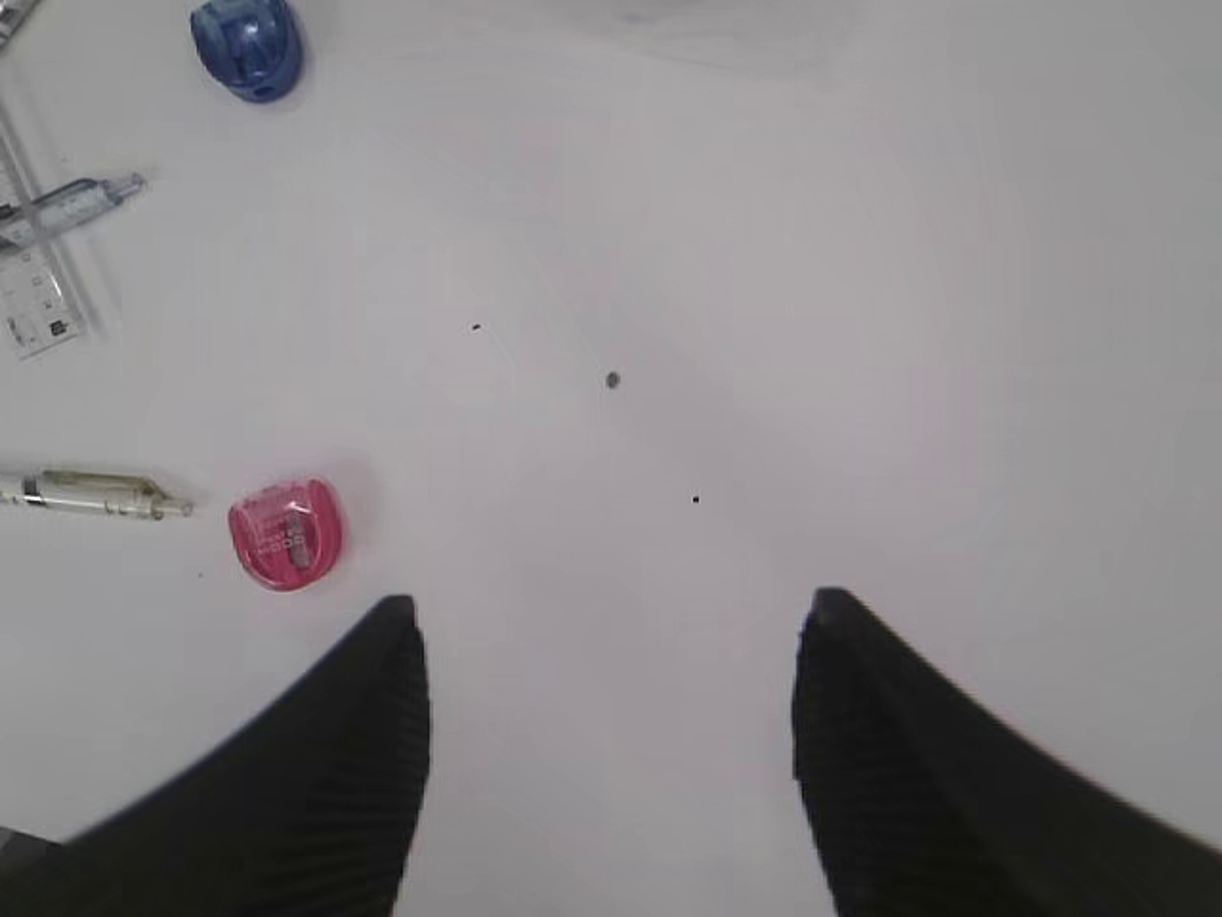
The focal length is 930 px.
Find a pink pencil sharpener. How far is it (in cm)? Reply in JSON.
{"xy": [287, 530], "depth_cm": 36.0}
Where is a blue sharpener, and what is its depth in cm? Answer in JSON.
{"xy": [249, 42], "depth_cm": 36.3}
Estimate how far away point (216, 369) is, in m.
0.378
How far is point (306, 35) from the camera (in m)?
0.380
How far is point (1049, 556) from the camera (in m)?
0.374
